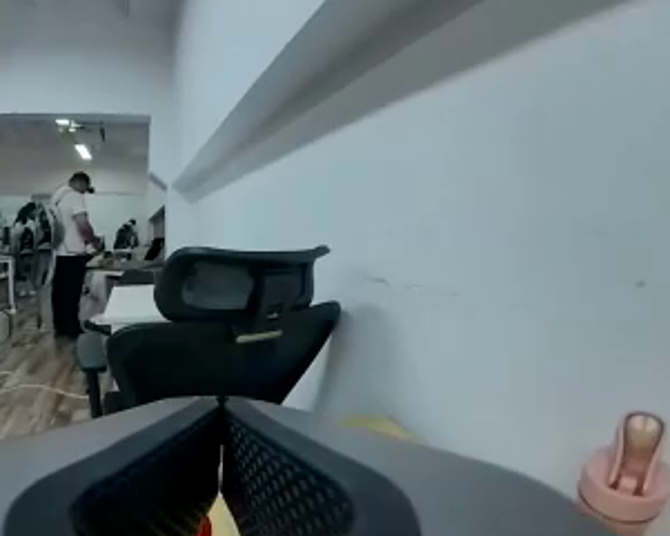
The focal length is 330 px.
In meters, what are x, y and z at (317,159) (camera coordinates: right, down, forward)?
(-0.040, -0.291, 0.879)

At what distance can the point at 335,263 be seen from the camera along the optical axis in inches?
32.91

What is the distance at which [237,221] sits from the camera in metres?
1.497

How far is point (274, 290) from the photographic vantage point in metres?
0.544

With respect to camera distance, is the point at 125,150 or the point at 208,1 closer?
the point at 208,1

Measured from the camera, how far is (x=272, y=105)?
0.967 m

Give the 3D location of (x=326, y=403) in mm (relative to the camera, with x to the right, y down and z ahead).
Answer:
(-12, 355, 872)

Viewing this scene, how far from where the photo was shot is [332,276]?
0.843 m

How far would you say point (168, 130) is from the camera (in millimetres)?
2411

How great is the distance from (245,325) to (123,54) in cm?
292.6

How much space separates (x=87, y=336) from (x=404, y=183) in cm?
99.9

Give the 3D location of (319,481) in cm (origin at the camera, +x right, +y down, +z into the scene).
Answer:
(-0.1, 5.0, 7.3)

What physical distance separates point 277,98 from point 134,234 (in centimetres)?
453.0

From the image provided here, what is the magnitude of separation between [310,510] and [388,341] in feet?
2.050

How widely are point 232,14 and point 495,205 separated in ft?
3.398

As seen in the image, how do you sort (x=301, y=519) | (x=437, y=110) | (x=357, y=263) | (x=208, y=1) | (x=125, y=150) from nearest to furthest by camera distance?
(x=301, y=519) < (x=437, y=110) < (x=357, y=263) < (x=208, y=1) < (x=125, y=150)

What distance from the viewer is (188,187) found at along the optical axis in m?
2.396

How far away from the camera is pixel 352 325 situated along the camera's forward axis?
78.2 centimetres

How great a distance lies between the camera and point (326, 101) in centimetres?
81.3

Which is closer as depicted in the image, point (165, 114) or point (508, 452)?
point (508, 452)

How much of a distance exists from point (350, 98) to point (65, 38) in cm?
292.0

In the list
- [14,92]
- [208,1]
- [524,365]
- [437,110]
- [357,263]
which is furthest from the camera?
[14,92]

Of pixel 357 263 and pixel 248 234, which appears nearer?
pixel 357 263
